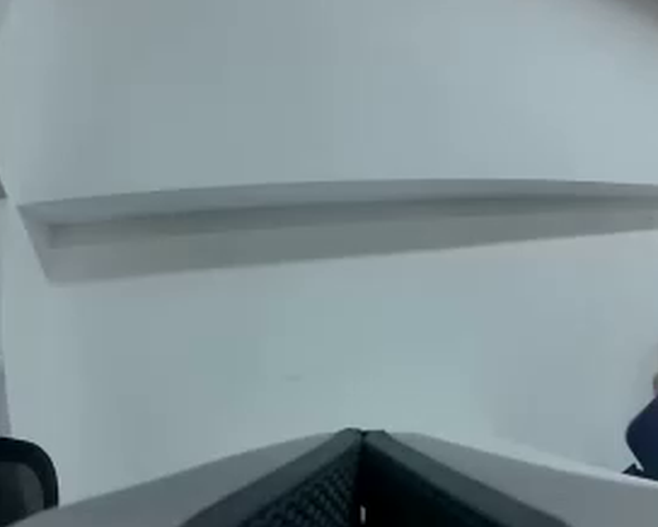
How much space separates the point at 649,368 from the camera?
1.148m

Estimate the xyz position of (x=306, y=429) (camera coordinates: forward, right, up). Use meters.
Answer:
(0.842, -0.058, -0.402)

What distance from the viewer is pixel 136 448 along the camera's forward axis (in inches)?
29.38

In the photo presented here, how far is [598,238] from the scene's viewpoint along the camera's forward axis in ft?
3.961

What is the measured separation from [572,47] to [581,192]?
0.638m

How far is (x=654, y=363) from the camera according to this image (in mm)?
1161

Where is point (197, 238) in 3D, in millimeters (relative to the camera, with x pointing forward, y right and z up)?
(881, -328, 62)

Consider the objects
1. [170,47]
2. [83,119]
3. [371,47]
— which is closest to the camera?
[83,119]

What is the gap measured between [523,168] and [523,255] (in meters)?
0.295

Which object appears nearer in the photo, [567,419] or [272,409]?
[272,409]

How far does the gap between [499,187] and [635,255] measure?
0.839 metres

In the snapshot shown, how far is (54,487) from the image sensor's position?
435 mm

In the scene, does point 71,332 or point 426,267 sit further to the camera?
point 426,267

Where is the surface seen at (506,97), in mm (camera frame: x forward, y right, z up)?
(1004, 551, 519)

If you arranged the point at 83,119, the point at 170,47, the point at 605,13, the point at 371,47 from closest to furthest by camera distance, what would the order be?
the point at 83,119, the point at 170,47, the point at 371,47, the point at 605,13

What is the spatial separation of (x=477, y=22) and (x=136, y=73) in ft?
3.547

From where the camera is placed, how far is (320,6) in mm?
920

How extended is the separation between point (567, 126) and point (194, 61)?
1.162 m

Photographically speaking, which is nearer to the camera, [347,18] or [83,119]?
[83,119]

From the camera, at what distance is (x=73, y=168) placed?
2.269ft

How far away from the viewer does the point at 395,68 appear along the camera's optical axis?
3.037 feet

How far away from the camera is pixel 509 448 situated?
2.723ft

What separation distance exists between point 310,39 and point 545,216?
962 millimetres
